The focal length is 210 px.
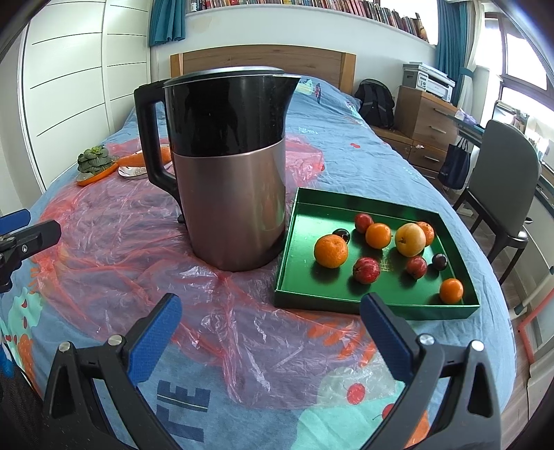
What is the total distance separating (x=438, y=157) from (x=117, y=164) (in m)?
2.087

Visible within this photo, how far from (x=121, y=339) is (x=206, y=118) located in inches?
6.73

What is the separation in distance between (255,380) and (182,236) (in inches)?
9.27

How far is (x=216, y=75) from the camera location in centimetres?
13.4

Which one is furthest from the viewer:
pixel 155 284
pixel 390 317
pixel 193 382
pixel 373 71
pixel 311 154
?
pixel 373 71

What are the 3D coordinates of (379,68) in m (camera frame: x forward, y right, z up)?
(1.229, 0.923, 1.389)

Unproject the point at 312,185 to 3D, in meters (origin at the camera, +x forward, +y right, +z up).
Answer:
(0.407, 0.082, 0.092)

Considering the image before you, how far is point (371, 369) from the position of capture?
0.551 ft

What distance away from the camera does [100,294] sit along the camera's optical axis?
0.721ft

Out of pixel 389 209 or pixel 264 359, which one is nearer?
pixel 264 359

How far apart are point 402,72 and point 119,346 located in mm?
2205

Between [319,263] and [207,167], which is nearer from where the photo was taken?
[207,167]

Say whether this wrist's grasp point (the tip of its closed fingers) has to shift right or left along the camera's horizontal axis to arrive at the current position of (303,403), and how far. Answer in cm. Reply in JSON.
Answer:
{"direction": "right", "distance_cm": 2.9}

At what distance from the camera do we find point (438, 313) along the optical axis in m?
0.195

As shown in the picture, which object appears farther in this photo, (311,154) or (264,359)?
(311,154)

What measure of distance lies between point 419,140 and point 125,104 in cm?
237.0

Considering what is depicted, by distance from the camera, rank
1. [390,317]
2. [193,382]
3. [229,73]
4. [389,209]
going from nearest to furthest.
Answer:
[390,317]
[229,73]
[193,382]
[389,209]

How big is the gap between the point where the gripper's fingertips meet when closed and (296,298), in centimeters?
9.6

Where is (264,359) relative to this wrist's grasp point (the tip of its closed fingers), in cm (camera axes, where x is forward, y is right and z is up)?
(5.0, -0.7, -8.7)

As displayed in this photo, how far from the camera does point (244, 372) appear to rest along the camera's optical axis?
17.0 centimetres

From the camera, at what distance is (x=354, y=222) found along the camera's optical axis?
351 millimetres

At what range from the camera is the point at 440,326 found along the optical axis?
195mm

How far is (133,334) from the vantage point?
0.068 m

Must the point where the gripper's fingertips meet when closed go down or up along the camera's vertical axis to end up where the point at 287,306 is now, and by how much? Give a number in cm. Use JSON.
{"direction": "down", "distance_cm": 4.7}

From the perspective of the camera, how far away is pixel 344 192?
1.361 feet

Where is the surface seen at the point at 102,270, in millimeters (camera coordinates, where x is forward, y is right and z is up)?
(247, -257, -60)

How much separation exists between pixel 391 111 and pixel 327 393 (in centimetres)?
187.9
